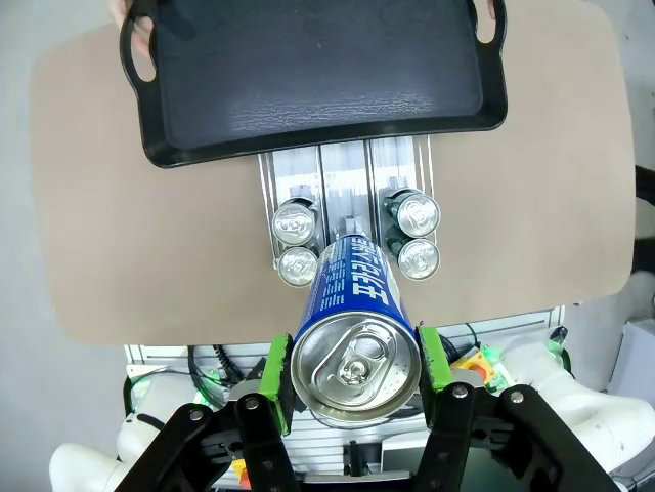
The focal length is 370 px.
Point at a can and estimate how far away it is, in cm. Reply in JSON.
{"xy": [412, 209], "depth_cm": 42.1}
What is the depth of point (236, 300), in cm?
59.7
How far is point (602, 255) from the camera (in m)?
0.582
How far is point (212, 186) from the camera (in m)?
0.552
